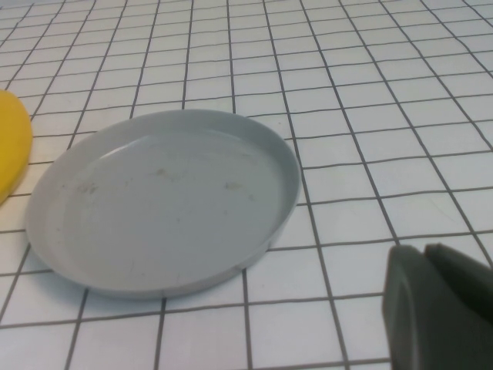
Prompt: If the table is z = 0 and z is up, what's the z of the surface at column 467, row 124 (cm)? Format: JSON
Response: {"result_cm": 0.0}

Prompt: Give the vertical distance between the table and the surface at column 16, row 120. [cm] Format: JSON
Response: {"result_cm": 3.4}

